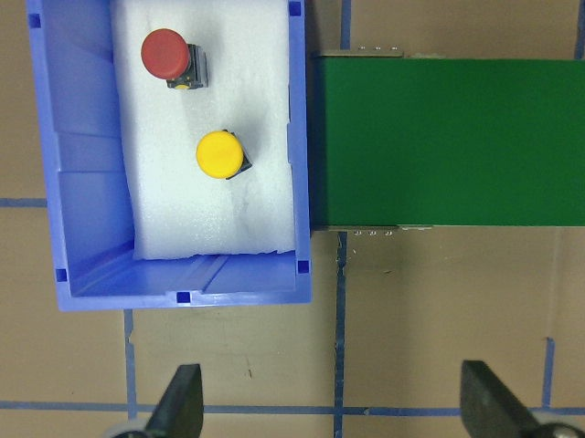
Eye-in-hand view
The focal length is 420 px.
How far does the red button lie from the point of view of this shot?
33.6 cm
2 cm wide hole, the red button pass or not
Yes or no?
no
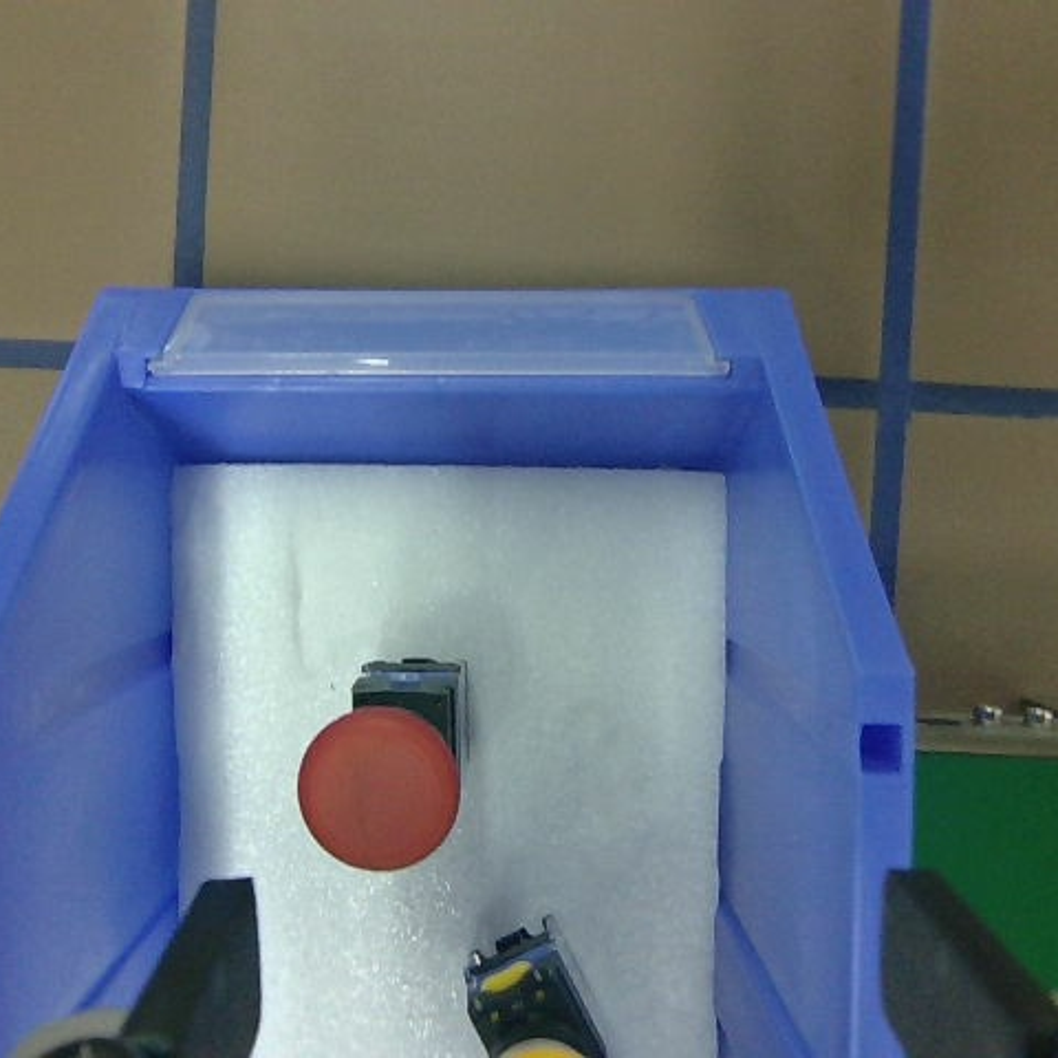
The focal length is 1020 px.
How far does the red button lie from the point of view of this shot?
23.9 cm
